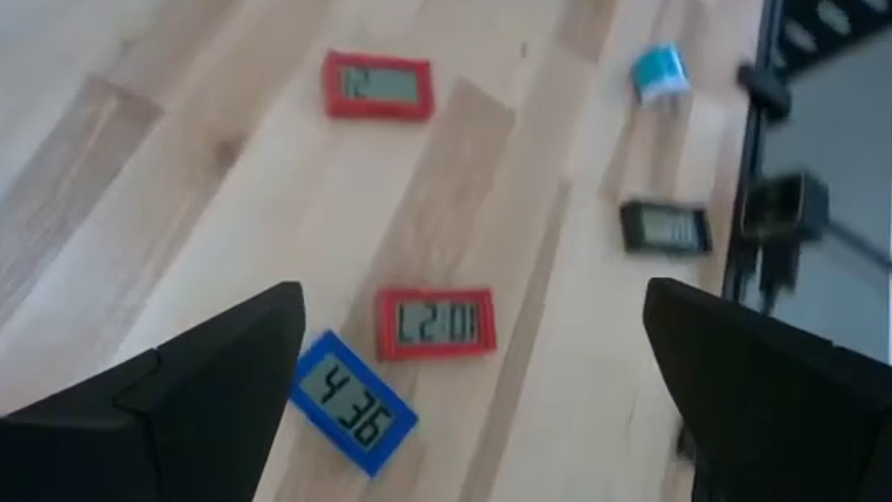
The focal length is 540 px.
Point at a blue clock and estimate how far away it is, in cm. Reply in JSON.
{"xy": [347, 407], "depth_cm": 25.4}
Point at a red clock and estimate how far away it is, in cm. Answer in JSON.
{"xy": [436, 322], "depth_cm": 28.4}
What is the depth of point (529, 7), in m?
0.395
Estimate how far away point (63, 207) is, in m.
0.248
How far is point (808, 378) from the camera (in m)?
0.067
